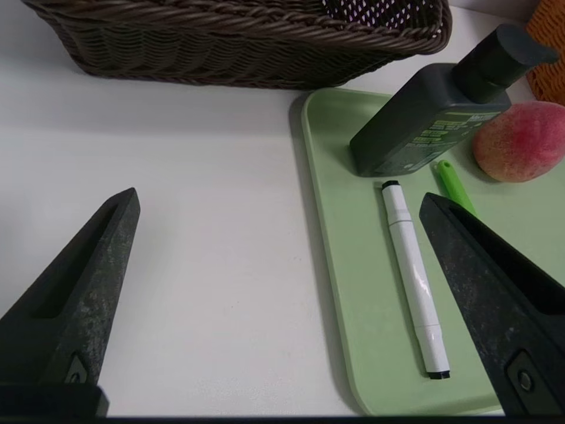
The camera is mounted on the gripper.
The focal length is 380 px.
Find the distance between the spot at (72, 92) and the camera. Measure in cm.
Around 26.5 centimetres.
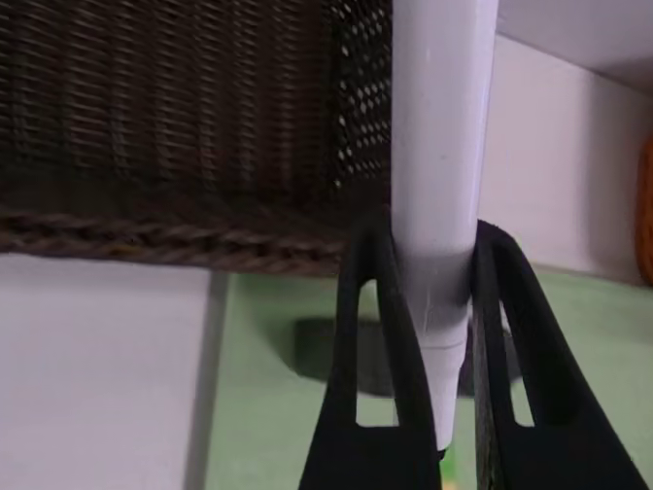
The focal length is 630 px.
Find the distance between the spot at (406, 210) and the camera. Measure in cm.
Around 11.3 centimetres.
